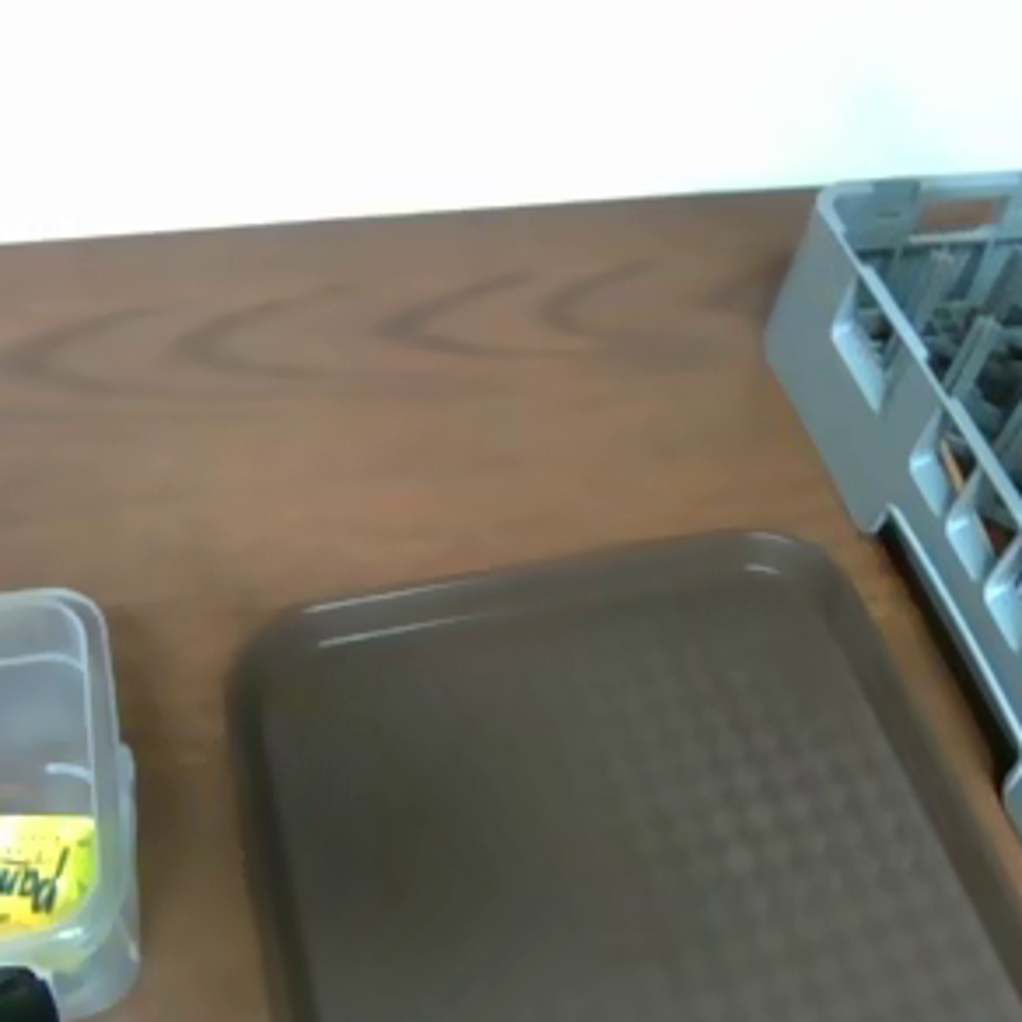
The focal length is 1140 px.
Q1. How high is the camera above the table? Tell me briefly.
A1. The lens's height over the table is 0.444 meters.

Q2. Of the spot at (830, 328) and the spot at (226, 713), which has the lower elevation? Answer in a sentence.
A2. Of the spot at (830, 328) and the spot at (226, 713), the spot at (226, 713) is lower.

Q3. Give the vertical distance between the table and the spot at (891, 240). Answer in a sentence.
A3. Relative to the table, the height of the spot at (891, 240) is 0.067 meters.

